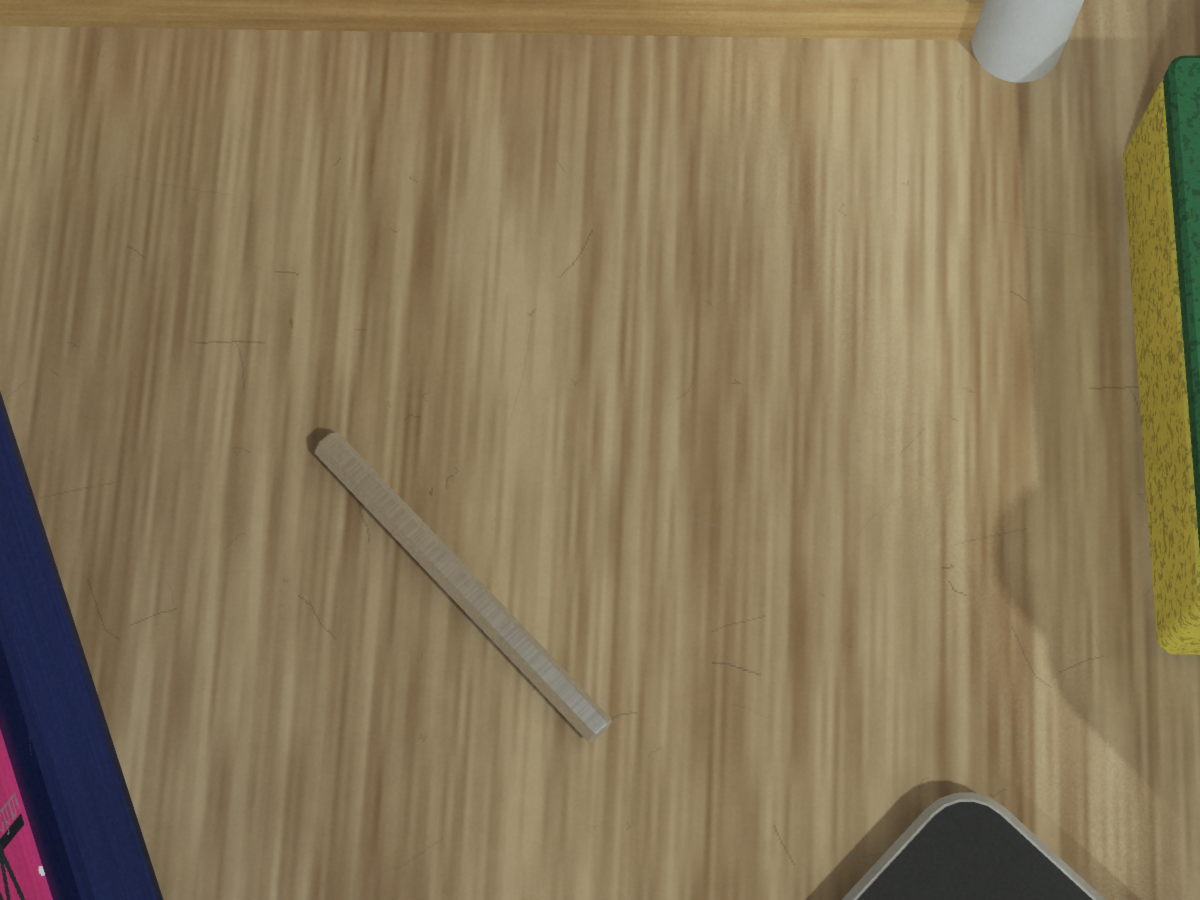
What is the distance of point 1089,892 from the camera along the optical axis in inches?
16.99

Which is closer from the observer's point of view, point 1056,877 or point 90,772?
point 90,772

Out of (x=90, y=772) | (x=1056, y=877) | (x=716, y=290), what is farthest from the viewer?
(x=716, y=290)

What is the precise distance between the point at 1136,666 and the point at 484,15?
0.591 ft

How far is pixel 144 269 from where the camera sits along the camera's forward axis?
1.555ft

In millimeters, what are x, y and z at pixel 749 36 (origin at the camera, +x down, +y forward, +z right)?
(-84, 492, 30)

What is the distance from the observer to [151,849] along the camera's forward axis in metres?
0.439

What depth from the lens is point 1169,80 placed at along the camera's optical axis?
0.446m

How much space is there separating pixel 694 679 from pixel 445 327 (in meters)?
0.084

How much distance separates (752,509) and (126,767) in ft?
0.413

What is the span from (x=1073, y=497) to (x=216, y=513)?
0.163m

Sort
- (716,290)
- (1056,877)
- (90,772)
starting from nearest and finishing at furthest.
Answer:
1. (90,772)
2. (1056,877)
3. (716,290)

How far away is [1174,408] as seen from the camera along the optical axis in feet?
1.445

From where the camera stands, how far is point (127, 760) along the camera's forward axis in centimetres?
44.4

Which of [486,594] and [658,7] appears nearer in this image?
[486,594]

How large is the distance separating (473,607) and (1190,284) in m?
0.143

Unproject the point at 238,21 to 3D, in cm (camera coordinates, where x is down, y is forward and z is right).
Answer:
(-8.6, 48.8, -7.3)

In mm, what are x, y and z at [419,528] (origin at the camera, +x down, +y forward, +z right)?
(15, 453, -34)

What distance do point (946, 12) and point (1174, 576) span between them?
0.123m

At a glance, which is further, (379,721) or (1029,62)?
(1029,62)

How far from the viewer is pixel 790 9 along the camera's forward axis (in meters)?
0.481

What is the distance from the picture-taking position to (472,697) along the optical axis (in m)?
0.449

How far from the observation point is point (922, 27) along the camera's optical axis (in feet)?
1.600
